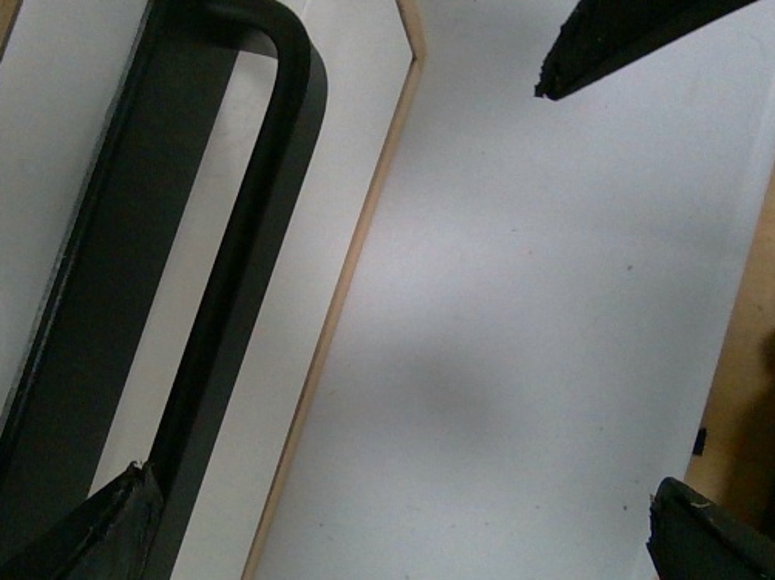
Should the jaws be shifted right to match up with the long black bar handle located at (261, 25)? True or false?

False.

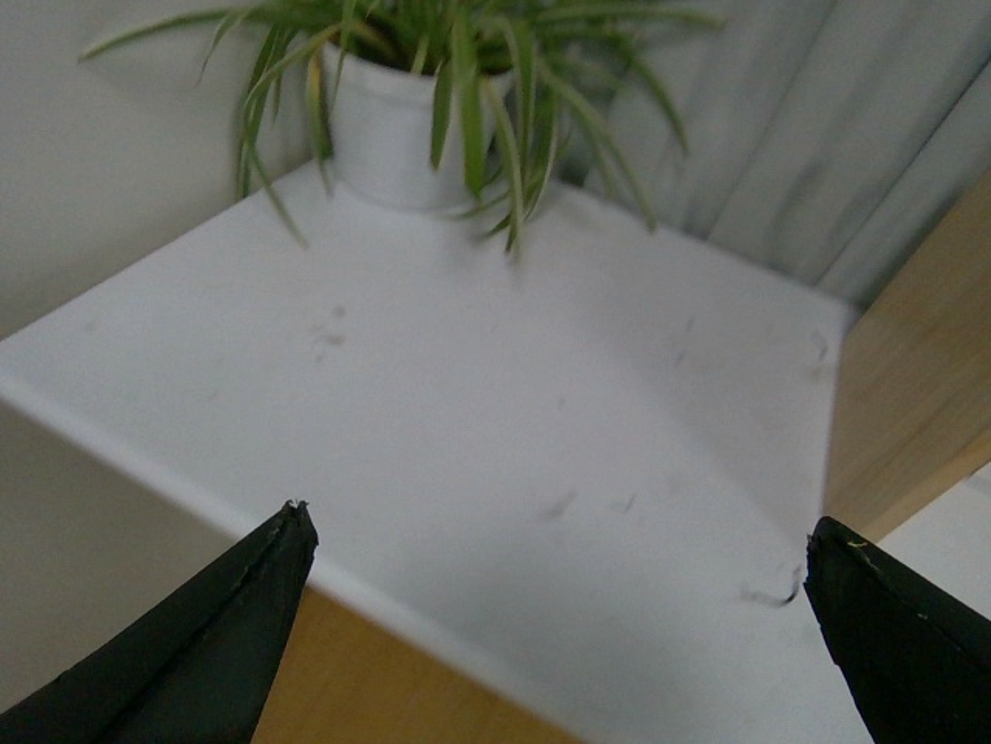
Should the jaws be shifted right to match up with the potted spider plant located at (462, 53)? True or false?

False.

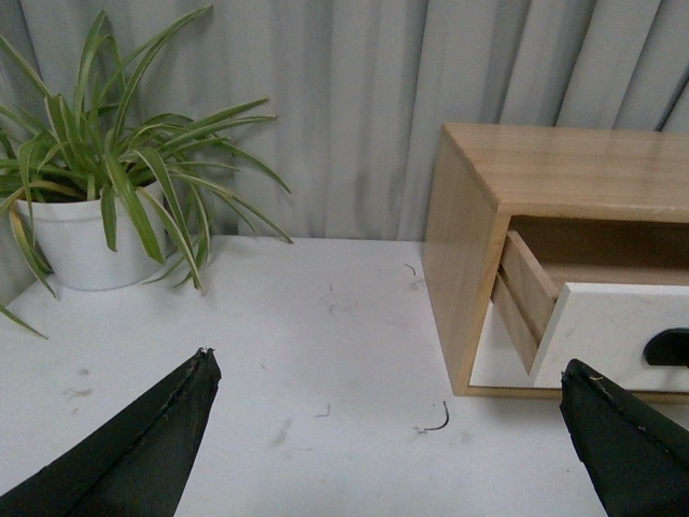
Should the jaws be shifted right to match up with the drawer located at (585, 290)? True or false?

True.

